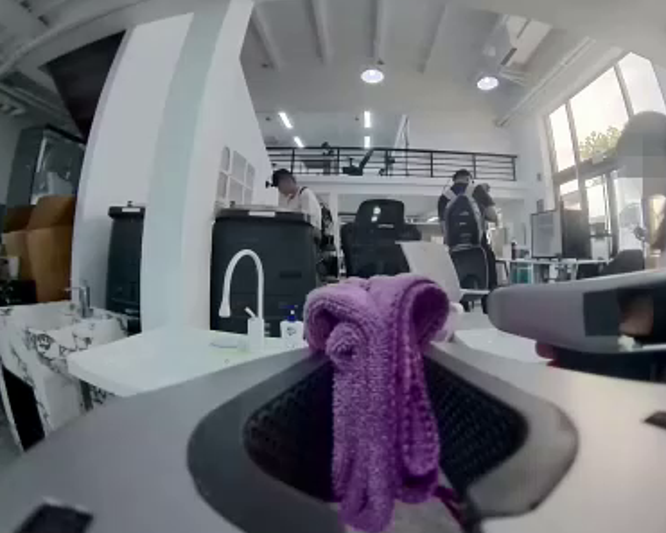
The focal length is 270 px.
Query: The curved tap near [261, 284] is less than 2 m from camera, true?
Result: Yes
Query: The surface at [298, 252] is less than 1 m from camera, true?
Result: No
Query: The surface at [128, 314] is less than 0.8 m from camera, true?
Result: No
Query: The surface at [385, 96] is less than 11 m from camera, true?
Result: Yes
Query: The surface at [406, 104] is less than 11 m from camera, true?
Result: Yes
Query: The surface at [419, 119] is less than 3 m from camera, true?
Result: No
